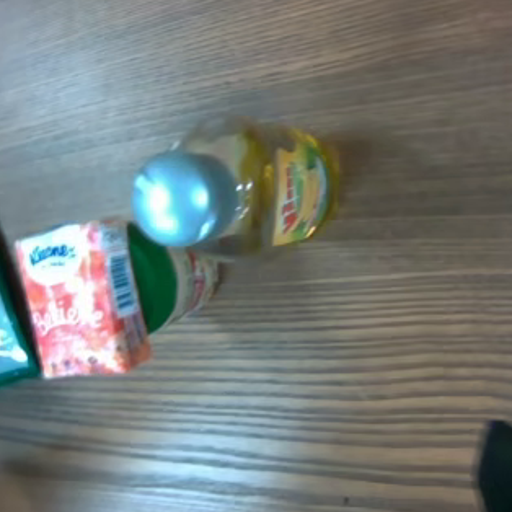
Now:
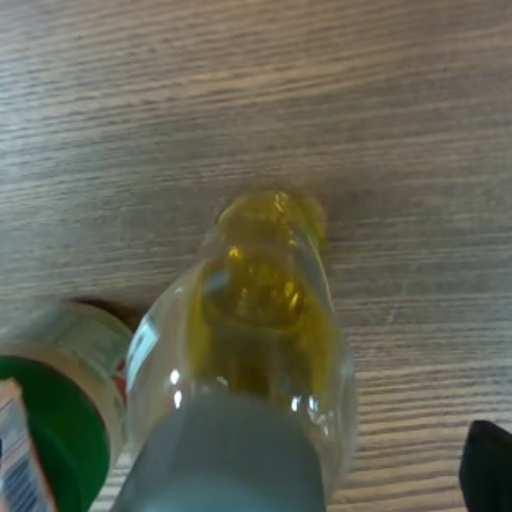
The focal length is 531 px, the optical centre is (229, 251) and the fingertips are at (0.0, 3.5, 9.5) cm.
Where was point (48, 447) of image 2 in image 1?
[138, 261]
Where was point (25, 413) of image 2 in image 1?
[127, 236]
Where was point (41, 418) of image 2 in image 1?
[137, 246]
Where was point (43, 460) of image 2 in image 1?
[134, 267]
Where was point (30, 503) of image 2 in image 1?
[124, 282]
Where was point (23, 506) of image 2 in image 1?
[120, 281]
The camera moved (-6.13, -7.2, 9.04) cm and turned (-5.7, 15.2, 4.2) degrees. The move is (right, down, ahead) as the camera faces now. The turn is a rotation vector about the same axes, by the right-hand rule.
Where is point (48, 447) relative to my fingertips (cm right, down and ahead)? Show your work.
Match in image 1: (138, 261)
Lens distortion: small
Without the rotation = (138, 261) rotated by (5.7, -15.2, -4.2) degrees = (-19, 219)
Shift in y = 219 − 447 = -228 px
Pixels from centre = 219 − 251 = -32 px
Depth = (focal length × move down − pixels from centre × move ahead) ÷ shift = (531 × (-7.2) − (-32) × 9.04) ÷ (-228) = (-3823.2 − (-289.28)) ÷ (-228) = -3533.92 ÷ (-228) = 15.5 cm
Right of the camera = (x − centre x) × depth ÷ focal length = (48 − 229) × 15.5 ÷ 531 = -5.3 cm
Down from the camera = (y − centre y) × depth ÷ focal length = (447 − 251) × 15.5 ÷ 531 = 5.7 cm
Offset = (right, down, depth) − fingertips = (-5.3, 5.7, 15.5) − (0.0, 3.5, 9.5) = (-5.3, 2.2, 6.0) cm
Between the fingers? no
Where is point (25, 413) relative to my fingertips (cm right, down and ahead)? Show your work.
Match in image 1: (127, 236)
Lens distortion: small
Without the rotation = (127, 236) rotated by (5.7, -15.2, -4.2) degrees = (-35, 192)
Shift in y = 192 − 413 = -221 px
Pixels from centre = 192 − 251 = -59 px
Depth = (focal length × move down − pixels from centre × move ahead) ÷ shift = (531 × (-7.2) − (-59) × 9.04) ÷ (-221) = (-3823.2 − (-533.36)) ÷ (-221) = -3289.84 ÷ (-221) = 14.9 cm
Right of the camera = (x − centre x) × depth ÷ focal length = (25 − 229) × 14.9 ÷ 531 = -5.7 cm
Down from the camera = (y − centre y) × depth ÷ focal length = (413 − 251) × 14.9 ÷ 531 = 4.5 cm
Offset = (right, down, depth) − fingertips = (-5.7, 4.5, 14.9) − (0.0, 3.5, 9.5) = (-5.7, 1.0, 5.4) cm
Between the fingers? no
